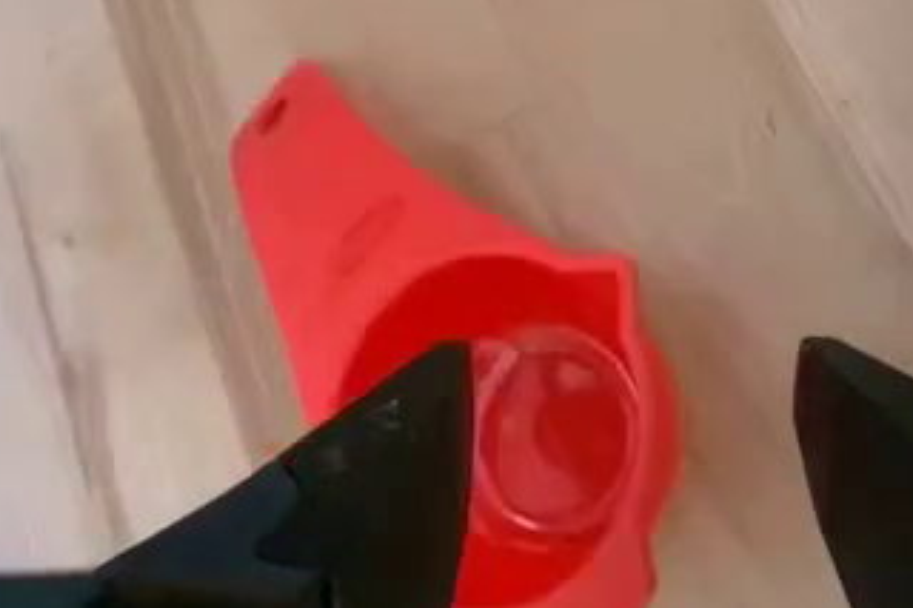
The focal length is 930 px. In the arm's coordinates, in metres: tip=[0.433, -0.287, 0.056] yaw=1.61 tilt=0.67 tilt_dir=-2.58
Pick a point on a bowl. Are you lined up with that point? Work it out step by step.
Bowl: at (543, 438)
Going straight down, the gripper lands at: (736, 410)
Error right in the picture ≈ -0.033 m
Error up in the picture ≈ -0.004 m
Picture right, in the arm's axes = (cos(yaw), sin(yaw)) = (cos(1.61), sin(1.61)) = (-0.039, 0.999)
Picture up, in the arm's axes = (-sin(yaw), cos(yaw)) = (-0.999, -0.039)
Move = error right * picture right + error up * picture up = -0.033 * (-0.039, 0.999) + (-0.004) * (-0.999, -0.039) = (0.005, -0.033) m
Goal = tip + move = (0.433, -0.287) + (0.005, -0.033) = (0.438, -0.320) m
Distance to move = sqrt(0.005^2 + (-0.033)^2) = 0.033 m
Lined up (within 0.02 m)? 0.033 >= 0.02, so no
